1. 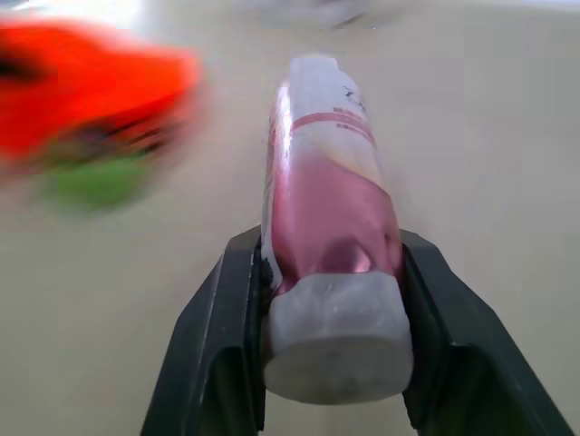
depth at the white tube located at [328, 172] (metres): 0.077
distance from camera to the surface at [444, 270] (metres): 0.068
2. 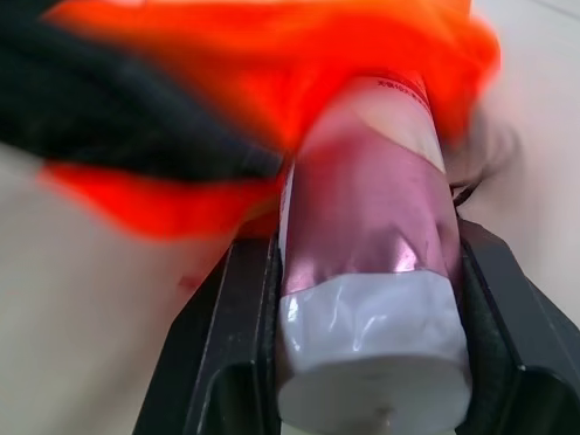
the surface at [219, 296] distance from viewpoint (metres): 0.067
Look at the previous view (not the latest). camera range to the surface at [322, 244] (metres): 0.066
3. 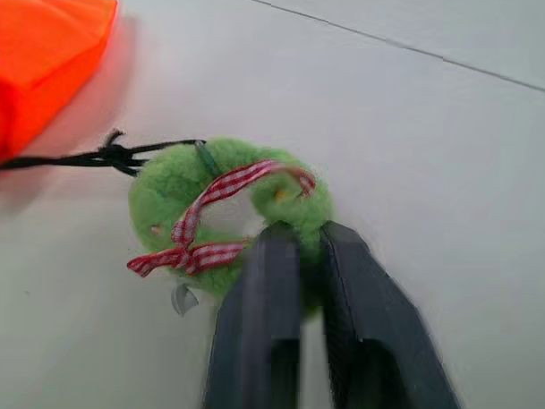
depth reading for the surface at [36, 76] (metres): 0.170
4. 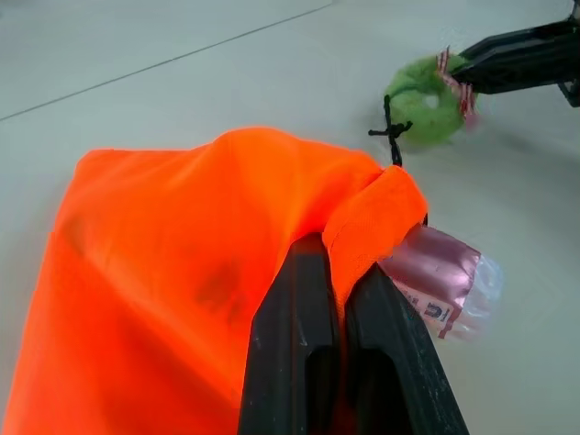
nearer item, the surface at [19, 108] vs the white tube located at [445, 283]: white tube located at [445, 283]
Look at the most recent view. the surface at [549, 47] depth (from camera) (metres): 0.189
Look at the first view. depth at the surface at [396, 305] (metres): 0.062
